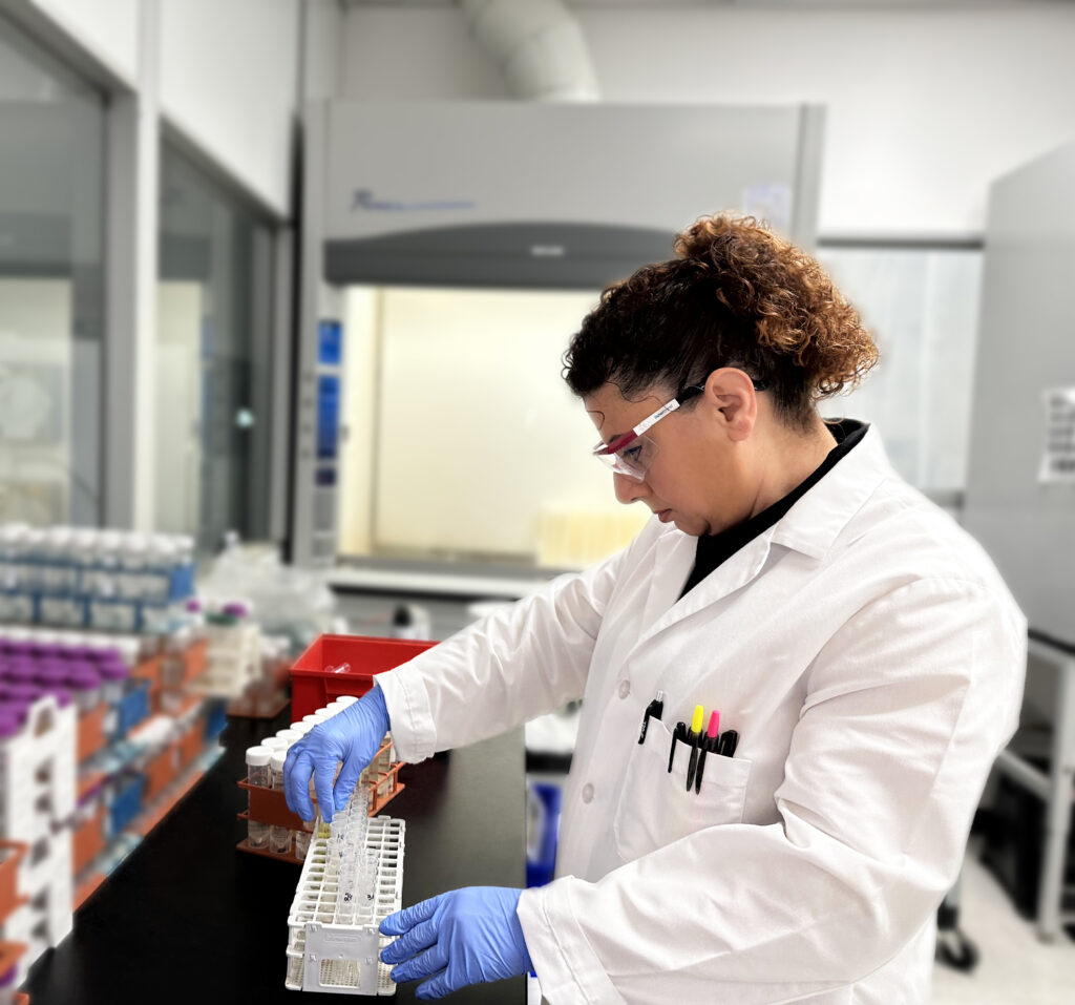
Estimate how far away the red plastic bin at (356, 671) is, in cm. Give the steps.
Opposite edges: (290, 700), (436, 641)
True size ≈ 22.0 cm
Size in the image = √((436 - 290)² + (700 - 641)²) = 157 px
Focal length ≈ 870 px
Distance from the camera = focal length × true size / size in the image = 870 × 22.0 / 157 = 121.9 cm
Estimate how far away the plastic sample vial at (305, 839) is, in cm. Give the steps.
Opposite edges: (307, 822), (297, 860)
True size ≈ 4.1 cm
Size in the image = √((307 - 297)² + (860 - 822)²) = 39 px
Distance from the camera = focal length × true size / size in the image = 870 × 4.1 / 39 = 91.5 cm
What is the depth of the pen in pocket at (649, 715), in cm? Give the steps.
Opposite edges: (661, 694), (640, 744)
True size ≈ 5.4 cm
Size in the image = √((661 - 640)² + (744 - 694)²) = 54 px
Distance from the camera = focal length × true size / size in the image = 870 × 5.4 / 54 = 87.0 cm
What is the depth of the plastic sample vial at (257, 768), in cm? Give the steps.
Opposite edges: (258, 745), (262, 787)
True size ≈ 4.5 cm
Size in the image = √((262 - 258)² + (787 - 745)²) = 42 px
Distance from the camera = focal length × true size / size in the image = 870 × 4.5 / 42 = 93.2 cm
